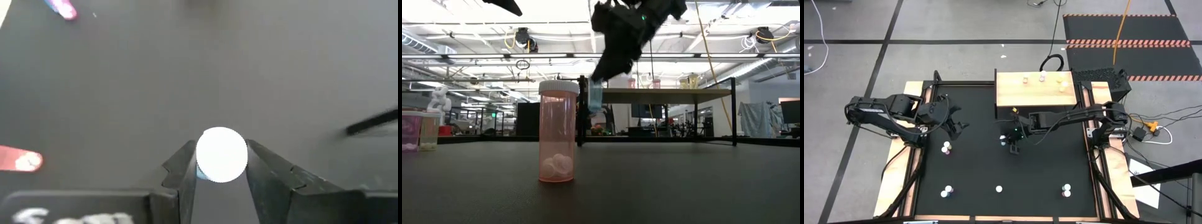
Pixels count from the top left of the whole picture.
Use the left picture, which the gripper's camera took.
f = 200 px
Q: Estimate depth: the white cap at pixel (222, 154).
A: The camera is 101 mm from the white cap at pixel (222, 154).
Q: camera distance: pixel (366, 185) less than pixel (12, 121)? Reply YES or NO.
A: YES
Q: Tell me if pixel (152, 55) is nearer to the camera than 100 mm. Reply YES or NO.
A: NO
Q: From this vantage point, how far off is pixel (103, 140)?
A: About 245 mm.
